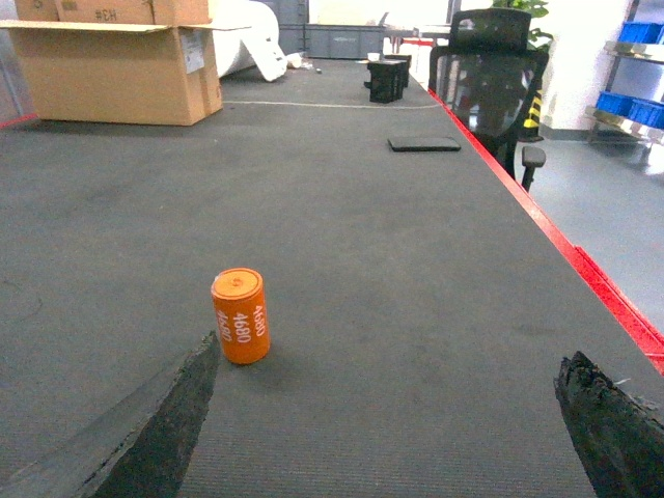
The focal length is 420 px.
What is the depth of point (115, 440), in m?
0.068
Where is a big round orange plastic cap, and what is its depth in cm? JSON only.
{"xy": [239, 282], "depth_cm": 36.4}
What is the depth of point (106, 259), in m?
0.544
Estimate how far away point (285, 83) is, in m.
1.843
